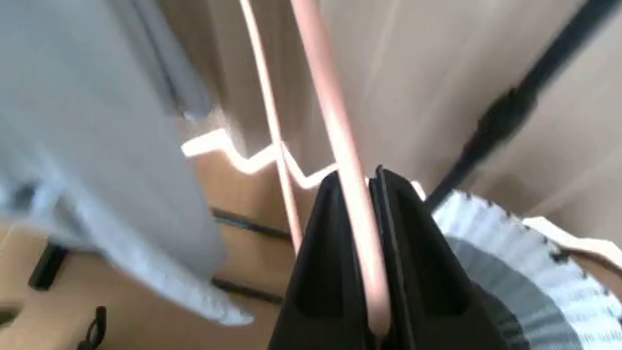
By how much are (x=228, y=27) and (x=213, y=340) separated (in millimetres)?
658

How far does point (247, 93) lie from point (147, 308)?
0.530 meters

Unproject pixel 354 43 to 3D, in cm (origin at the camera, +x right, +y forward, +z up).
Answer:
(6.6, 65.5, 19.4)

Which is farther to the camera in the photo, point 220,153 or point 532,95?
point 220,153

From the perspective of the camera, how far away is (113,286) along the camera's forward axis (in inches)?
39.20

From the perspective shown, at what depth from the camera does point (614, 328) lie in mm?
630

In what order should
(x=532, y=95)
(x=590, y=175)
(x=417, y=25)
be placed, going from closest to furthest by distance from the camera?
(x=532, y=95), (x=417, y=25), (x=590, y=175)

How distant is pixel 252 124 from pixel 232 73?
187 mm

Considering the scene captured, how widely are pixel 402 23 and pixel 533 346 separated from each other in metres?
0.661

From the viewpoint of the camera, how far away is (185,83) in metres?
0.756

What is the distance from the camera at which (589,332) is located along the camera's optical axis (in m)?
0.672

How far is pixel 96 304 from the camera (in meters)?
0.981

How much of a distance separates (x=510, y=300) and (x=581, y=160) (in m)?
0.305

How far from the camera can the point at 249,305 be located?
998 mm

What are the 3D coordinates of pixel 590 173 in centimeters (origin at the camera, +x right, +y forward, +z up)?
(56.8, 85.4, 0.3)

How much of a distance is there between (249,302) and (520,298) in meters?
0.579

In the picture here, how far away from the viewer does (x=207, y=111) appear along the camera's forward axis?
0.838m

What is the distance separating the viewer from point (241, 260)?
1030 millimetres

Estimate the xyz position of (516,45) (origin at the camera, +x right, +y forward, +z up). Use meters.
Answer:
(0.285, 0.600, 0.179)

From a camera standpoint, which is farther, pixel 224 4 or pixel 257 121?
pixel 257 121

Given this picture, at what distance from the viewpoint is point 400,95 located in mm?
746

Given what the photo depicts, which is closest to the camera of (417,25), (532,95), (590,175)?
(532,95)
